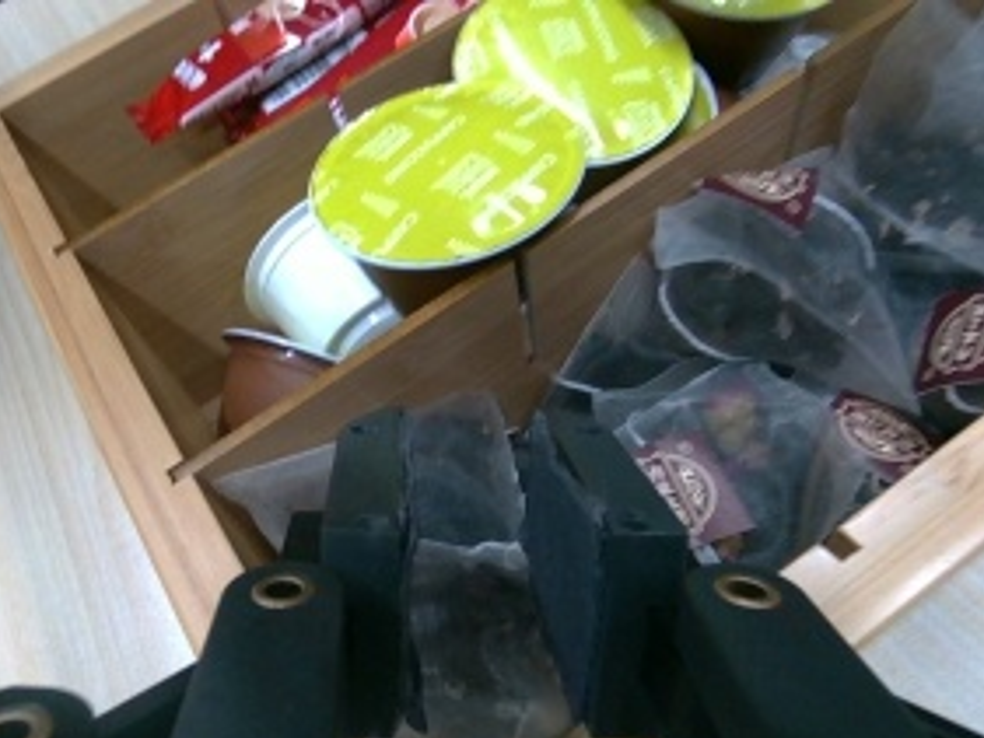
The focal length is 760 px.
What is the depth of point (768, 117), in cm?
14.5
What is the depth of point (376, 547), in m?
0.07
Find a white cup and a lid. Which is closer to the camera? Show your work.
White cup: at (313, 295), depth: about 17.5 cm
Lid: at (446, 176), depth: about 14.0 cm
Compare the depths: 14.0 < 17.5
Answer: lid
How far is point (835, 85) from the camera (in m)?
0.15
